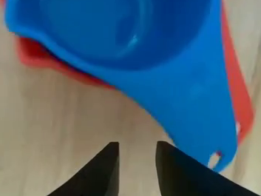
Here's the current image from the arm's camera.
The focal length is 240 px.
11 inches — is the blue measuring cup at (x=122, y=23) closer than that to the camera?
yep
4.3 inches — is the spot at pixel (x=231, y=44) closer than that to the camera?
nope
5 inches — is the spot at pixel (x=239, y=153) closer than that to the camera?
nope
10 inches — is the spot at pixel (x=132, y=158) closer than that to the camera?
yep
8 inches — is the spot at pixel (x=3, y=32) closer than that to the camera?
yep
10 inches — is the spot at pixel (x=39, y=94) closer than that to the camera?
yep
